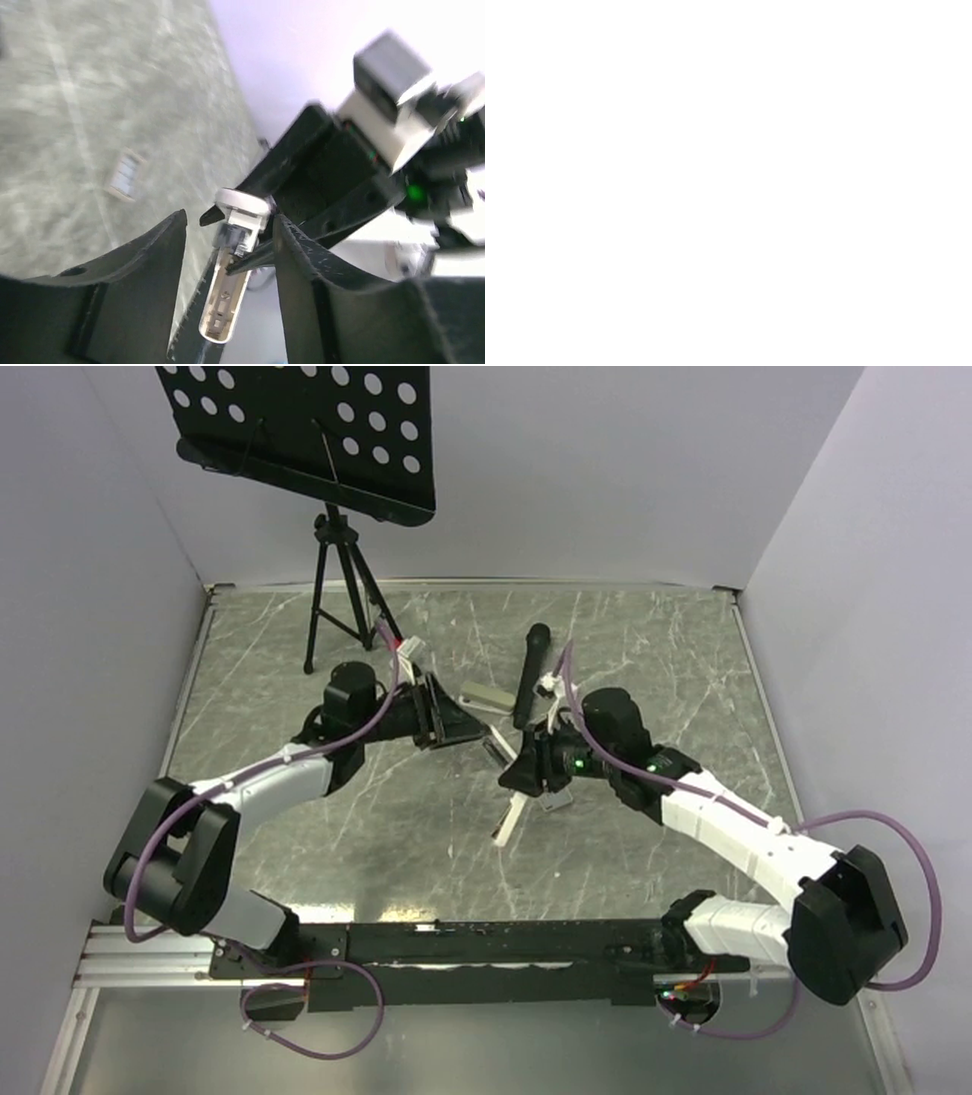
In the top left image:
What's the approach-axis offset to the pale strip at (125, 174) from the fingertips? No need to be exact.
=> about 14 centimetres
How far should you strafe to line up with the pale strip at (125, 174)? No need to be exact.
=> left: 13 centimetres
